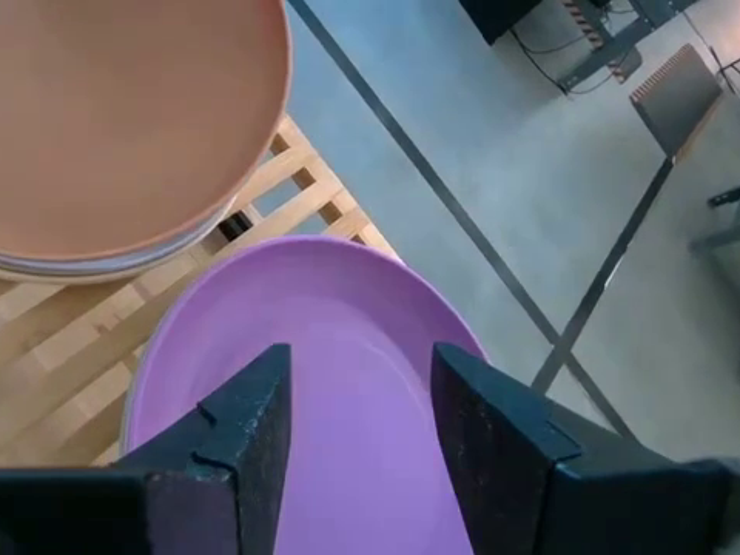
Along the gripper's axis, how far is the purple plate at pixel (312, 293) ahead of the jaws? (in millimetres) 133
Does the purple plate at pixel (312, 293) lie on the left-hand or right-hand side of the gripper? left
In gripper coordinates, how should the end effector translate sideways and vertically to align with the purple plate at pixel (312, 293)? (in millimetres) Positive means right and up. [-13, -38]
